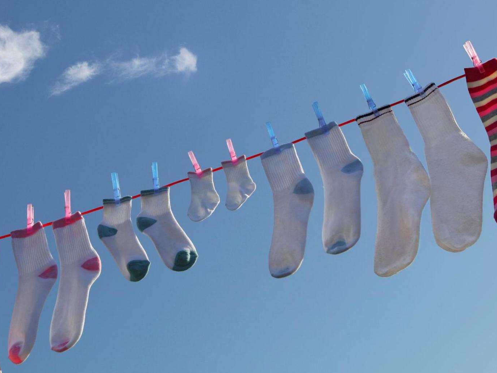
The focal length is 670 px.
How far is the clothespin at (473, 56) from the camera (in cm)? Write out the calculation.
Opposite edges: (465, 42), (480, 68)
Physical size ≈ 16.5 cm
Size in the image = √((480 − 465)² + (68 − 42)²) = 30 px
Distance = focal length × physical size ÷ size in the image = 670 × 16.5 ÷ 30 = 368.5 cm
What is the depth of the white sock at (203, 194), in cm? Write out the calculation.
Opposite edges: (203, 170), (203, 219)
Physical size ≈ 31.0 cm
Size in the image = 219 − 170 = 49 px
Distance = focal length × physical size ÷ size in the image = 670 × 31.0 ÷ 49 = 423.9 cm
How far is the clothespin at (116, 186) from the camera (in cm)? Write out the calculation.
Opposite edges: (113, 172), (117, 200)
Physical size ≈ 17.6 cm
Size in the image = √((117 − 113)² + (200 − 172)²) = 28 px
Distance = focal length × physical size ÷ size in the image = 670 × 17.6 ÷ 28 = 421.1 cm
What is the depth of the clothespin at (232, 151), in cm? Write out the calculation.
Opposite edges: (228, 138), (234, 162)
Physical size ≈ 14.7 cm
Size in the image = √((234 − 228)² + (162 − 138)²) = 25 px
Distance = focal length × physical size ÷ size in the image = 670 × 14.7 ÷ 25 = 394.0 cm
